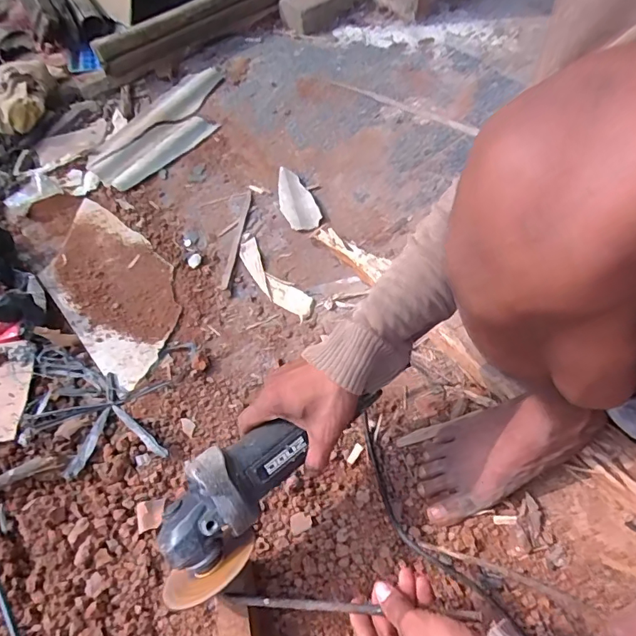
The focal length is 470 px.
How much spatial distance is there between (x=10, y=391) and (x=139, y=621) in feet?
1.160

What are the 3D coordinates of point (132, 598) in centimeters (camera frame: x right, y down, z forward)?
(-20.3, 30.8, 50.1)

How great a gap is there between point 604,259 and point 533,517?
44.9cm

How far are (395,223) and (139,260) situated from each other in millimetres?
439

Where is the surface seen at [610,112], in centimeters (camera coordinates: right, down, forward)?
(10.3, -7.2, 17.4)

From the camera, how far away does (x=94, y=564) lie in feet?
1.703

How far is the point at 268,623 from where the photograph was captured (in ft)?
1.577

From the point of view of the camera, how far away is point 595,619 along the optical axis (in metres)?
0.474

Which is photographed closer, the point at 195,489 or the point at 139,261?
the point at 195,489

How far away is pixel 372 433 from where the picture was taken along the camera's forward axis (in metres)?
0.604

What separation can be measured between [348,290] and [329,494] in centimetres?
30.9

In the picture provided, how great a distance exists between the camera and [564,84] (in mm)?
194

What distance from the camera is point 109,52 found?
1.045m

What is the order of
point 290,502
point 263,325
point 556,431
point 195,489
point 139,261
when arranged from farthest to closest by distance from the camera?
point 139,261 → point 263,325 → point 290,502 → point 556,431 → point 195,489

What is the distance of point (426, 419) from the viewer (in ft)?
1.986

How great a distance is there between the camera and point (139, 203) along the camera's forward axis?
87.9 centimetres

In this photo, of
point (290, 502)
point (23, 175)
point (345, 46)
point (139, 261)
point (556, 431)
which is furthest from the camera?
point (345, 46)

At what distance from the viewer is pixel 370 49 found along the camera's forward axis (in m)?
1.101

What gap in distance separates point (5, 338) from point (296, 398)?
0.519m

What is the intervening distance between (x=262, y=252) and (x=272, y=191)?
139 millimetres

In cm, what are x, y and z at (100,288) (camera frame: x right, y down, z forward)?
(-35.3, -4.7, 75.8)

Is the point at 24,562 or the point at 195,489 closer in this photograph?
the point at 195,489
